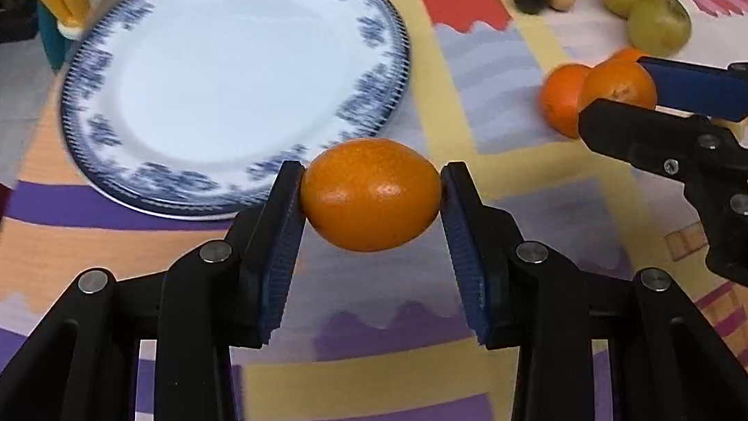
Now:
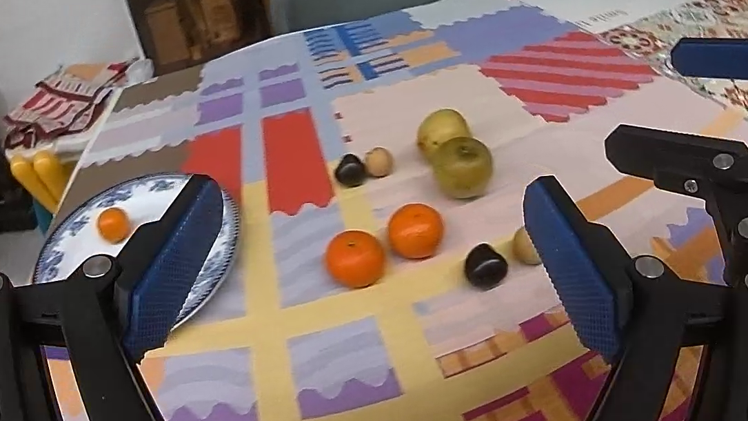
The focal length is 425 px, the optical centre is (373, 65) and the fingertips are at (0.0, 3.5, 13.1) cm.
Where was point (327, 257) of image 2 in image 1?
[542, 94]
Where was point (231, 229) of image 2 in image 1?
[395, 35]
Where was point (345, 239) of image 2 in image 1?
[572, 75]
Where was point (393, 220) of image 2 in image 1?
[609, 63]
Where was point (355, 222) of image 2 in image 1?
[547, 57]
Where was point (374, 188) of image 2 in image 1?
[556, 22]
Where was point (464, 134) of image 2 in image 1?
out of view
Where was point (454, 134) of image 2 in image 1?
out of view
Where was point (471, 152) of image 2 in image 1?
[676, 10]
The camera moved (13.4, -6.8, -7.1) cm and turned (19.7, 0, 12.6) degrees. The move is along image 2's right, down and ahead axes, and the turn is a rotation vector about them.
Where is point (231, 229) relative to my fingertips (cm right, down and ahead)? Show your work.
Same point in image 1: (395, 35)
Lens distortion: too large to triangulate
Depth ~ 31.7 cm
Right of the camera ~ -11.6 cm
Down from the camera ~ 13.4 cm
From the fingertips = (right, down, depth) - fingertips = (-11.6, 13.4, 31.7) - (0.0, 3.5, 13.1) = (-11.6, 9.9, 18.6) cm
If I closed now, would that point be between the fingertips? no
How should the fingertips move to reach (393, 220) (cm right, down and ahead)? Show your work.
Same point in image 1: (609, 63)
Lens distortion: too large to triangulate
Depth ~ 28.3 cm
Right of the camera ~ 1.4 cm
Down from the camera ~ 10.8 cm
From the fingertips = (right, down, depth) - fingertips = (1.4, 10.8, 28.3) - (0.0, 3.5, 13.1) = (1.4, 7.3, 15.2) cm
If I closed now, would that point be between the fingertips? no
